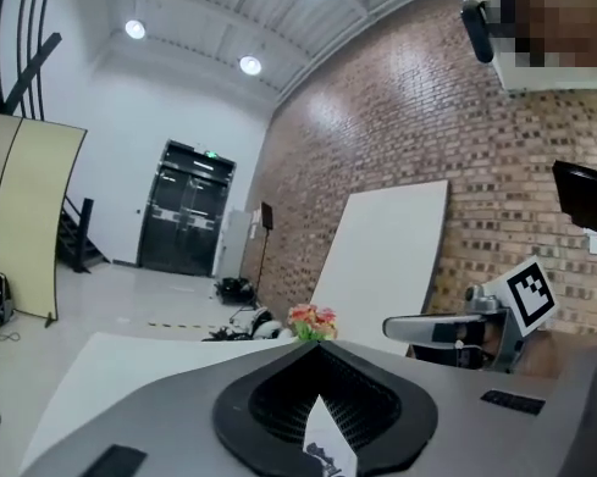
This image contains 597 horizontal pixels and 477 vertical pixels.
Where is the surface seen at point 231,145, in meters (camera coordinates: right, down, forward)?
(-1.909, -2.614, 4.845)

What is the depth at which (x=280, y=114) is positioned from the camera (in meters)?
4.718

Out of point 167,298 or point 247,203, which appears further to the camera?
point 247,203

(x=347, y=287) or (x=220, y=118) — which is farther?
(x=220, y=118)

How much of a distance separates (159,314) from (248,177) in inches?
165.68

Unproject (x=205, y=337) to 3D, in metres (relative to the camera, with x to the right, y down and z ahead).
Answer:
(-1.055, 1.085, 1.807)

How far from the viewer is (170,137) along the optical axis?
13.001 feet

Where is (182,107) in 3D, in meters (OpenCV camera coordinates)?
(-3.113, -3.468, 3.984)

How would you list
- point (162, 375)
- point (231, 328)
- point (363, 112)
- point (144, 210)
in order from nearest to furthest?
point (162, 375)
point (363, 112)
point (231, 328)
point (144, 210)

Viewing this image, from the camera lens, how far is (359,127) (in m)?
1.873

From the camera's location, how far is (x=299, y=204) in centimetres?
258.7

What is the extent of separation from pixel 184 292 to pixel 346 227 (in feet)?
10.597

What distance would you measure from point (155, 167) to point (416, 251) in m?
5.465

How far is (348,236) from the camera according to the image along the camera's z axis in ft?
4.878

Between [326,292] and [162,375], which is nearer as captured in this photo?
[162,375]

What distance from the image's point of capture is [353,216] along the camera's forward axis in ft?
5.031

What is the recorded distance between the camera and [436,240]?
885mm

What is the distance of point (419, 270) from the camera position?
0.902 metres

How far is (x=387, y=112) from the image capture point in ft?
5.117

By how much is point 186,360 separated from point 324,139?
2740 mm

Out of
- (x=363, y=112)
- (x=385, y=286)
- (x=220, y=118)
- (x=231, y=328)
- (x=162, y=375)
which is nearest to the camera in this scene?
(x=162, y=375)

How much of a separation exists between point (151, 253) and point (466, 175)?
5716 millimetres

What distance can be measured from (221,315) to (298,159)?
2743mm
